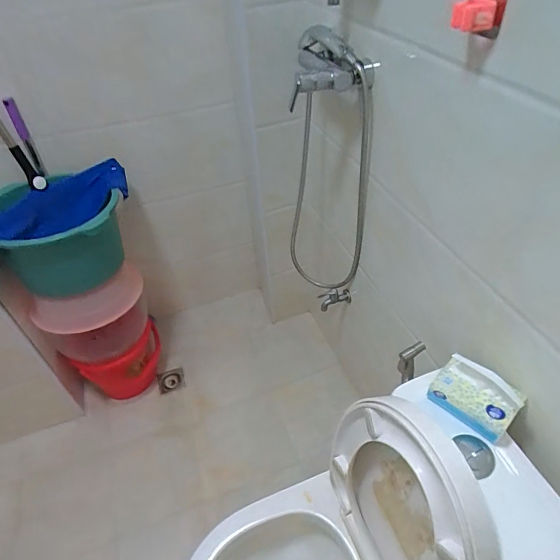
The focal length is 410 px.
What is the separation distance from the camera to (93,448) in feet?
5.617

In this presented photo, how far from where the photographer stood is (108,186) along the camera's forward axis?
1347mm

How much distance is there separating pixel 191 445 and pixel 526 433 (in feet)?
4.210

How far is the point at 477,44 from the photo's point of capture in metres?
0.609

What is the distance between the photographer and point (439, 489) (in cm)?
63.1

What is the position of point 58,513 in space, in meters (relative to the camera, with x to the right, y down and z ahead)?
(-0.810, 0.852, 1.507)

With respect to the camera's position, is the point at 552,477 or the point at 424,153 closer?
the point at 552,477

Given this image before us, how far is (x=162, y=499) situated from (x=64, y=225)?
1.058 meters

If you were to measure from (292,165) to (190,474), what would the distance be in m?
1.217

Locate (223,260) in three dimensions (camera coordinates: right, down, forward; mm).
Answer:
(-271, -96, 1980)

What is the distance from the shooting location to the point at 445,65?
0.902 meters

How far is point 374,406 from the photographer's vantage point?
72.2 cm

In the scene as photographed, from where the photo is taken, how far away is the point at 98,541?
1432mm

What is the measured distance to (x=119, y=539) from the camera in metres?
1.439

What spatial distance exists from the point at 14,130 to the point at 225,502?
1.438 metres

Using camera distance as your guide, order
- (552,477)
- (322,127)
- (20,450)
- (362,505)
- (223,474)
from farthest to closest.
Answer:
(20,450), (223,474), (322,127), (362,505), (552,477)

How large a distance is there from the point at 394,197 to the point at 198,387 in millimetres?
1207

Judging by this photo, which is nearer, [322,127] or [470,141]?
[470,141]

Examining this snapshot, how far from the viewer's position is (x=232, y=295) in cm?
211.3

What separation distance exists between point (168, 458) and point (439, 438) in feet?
4.257

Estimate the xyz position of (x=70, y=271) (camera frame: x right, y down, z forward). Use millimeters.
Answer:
(-660, -27, 1301)

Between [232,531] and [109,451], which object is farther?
[109,451]

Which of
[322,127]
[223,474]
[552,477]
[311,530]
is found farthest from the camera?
[223,474]
